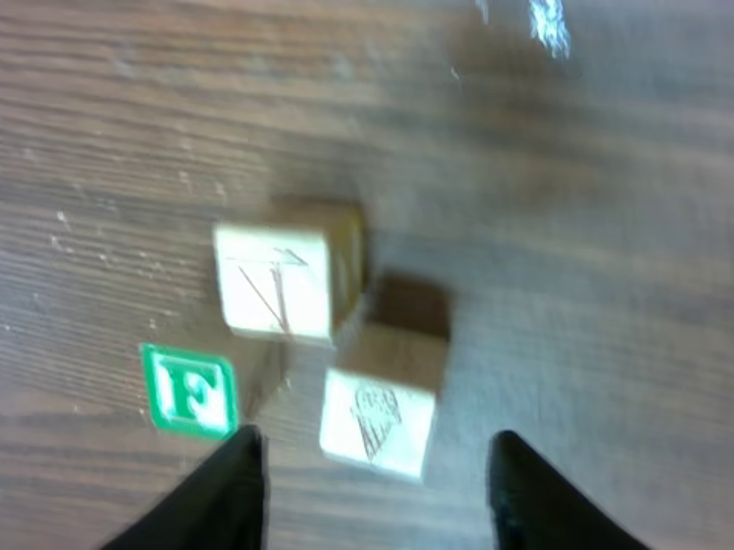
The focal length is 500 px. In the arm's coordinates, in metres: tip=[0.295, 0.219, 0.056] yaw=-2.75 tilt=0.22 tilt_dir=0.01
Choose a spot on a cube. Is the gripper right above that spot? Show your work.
Cube: pixel (386, 375)
Spot straight below the gripper: (432, 317)
Offset right in the picture ≈ -0.009 m
Offset up in the picture ≈ -0.005 m
Picture right, in the arm's axes = (cos(yaw), sin(yaw)) = (cos(-2.75), sin(-2.75)) = (-0.924, -0.382)
Picture up, in the arm's axes = (-sin(yaw), cos(yaw)) = (0.382, -0.924)
Move = offset right * picture right + offset up * picture up = -0.009 * (-0.924, -0.382) + (-0.005) * (0.382, -0.924) = (0.006, 0.008) m
New position = tip + move = (0.295, 0.219) + (0.006, 0.008) = (0.301, 0.227) m
Distance to move = sqrt(0.006^2 + 0.008^2) = 0.010 m
Lined up (within 0.02 m)? 0.010 < 0.02, so yes
